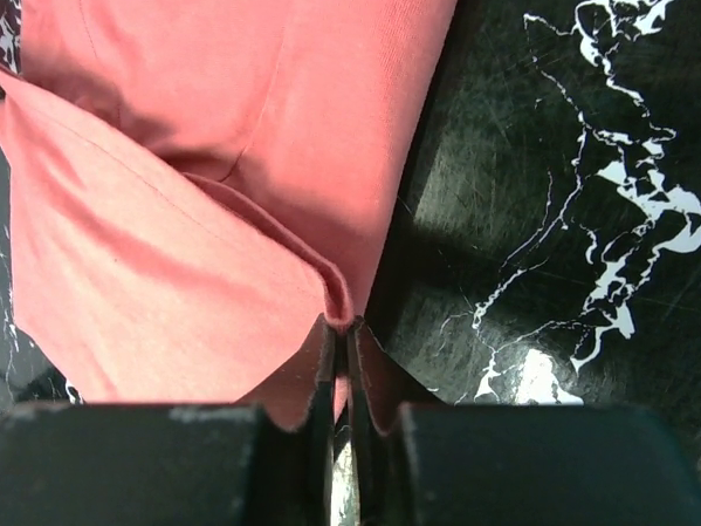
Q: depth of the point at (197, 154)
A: 193 millimetres
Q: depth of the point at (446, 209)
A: 154 millimetres
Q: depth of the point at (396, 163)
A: 151 millimetres
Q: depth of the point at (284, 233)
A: 171 millimetres
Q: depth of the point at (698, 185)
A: 116 millimetres
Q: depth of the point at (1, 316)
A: 394 millimetres
